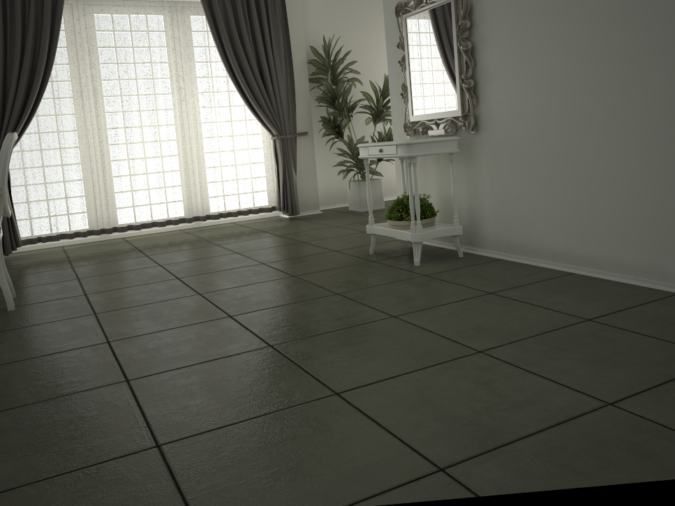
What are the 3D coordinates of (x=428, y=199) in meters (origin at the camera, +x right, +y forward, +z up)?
(0.69, 4.62, 0.41)

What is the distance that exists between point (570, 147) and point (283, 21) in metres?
4.34

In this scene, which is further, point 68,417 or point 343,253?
point 343,253

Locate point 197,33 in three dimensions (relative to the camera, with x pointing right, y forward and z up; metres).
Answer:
(-1.49, 6.37, 2.33)

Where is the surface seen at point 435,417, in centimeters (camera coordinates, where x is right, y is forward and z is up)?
(29, 189, -49)

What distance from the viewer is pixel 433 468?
161 cm

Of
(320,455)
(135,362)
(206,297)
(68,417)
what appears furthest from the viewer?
(206,297)

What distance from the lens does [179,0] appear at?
6.27 meters

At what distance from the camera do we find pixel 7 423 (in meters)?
2.12

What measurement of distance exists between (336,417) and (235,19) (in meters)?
5.52

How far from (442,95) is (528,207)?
40.0 inches

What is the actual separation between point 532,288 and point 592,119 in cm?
94

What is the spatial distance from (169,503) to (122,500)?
0.43 feet

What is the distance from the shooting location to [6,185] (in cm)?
398

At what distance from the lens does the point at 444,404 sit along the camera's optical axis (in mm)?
1965

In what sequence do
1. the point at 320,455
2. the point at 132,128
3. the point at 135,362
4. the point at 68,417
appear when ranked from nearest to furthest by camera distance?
the point at 320,455 → the point at 68,417 → the point at 135,362 → the point at 132,128

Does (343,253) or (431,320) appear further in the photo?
(343,253)

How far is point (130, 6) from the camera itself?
609cm

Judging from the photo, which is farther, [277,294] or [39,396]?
[277,294]

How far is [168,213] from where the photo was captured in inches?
258

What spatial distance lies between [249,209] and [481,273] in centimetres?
385

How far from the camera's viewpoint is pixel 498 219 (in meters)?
3.96

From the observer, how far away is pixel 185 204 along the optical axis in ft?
21.6
